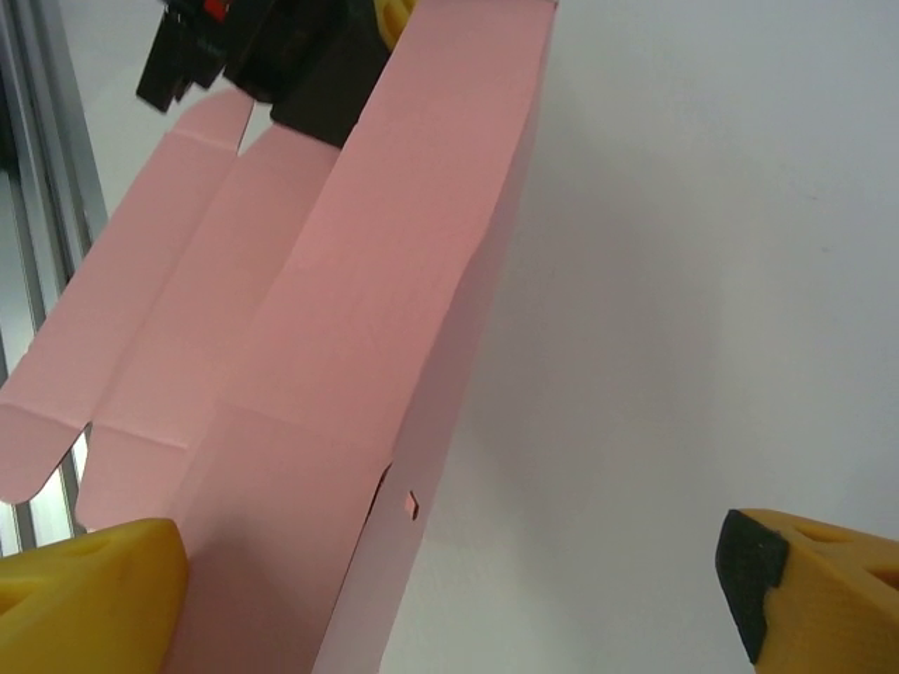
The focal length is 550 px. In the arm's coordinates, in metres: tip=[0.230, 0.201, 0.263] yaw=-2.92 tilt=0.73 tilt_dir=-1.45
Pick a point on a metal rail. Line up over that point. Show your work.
Metal rail: at (51, 197)
Spot straight below the gripper: (421, 503)
Gap right in the image ~ -0.257 m
Gap up in the image ~ 0.203 m
Image right, in the arm's axes = (cos(yaw), sin(yaw)) = (cos(-2.92), sin(-2.92)) = (-0.976, -0.220)
Image up, in the arm's axes = (-sin(yaw), cos(yaw)) = (0.220, -0.976)
Move = gap right * image right + gap up * image up = -0.257 * (-0.976, -0.220) + 0.203 * (0.220, -0.976) = (0.295, -0.142) m
Target = tip + move = (0.230, 0.201) + (0.295, -0.142) = (0.525, 0.059) m
Distance to move = sqrt(0.295**2 + (-0.142)**2) = 0.327 m
Lined up before the move (within 0.02 m)? 0.327 >= 0.02, so no
